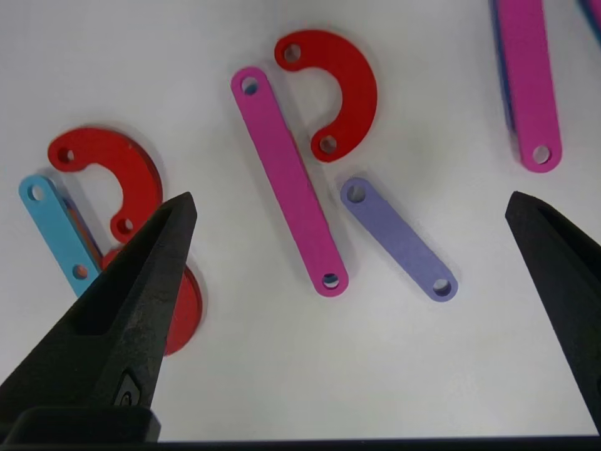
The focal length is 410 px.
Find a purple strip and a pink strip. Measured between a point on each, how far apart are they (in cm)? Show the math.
Purple strip: pixel (399, 240), depth ≈ 22.3 cm
Pink strip: pixel (290, 182), depth ≈ 21.6 cm
Gap in the image plane ≈ 6.7 cm
Depth gap = 22.3 − 21.6 = 0.7 cm
Distance = √(gap in the image plane² + depth gap²) = √(6.7² + 0.7²) = 6.7 cm
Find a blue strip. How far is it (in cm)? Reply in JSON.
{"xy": [57, 233], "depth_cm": 22.9}
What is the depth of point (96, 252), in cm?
23.8
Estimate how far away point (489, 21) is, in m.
0.203
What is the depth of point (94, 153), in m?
0.223
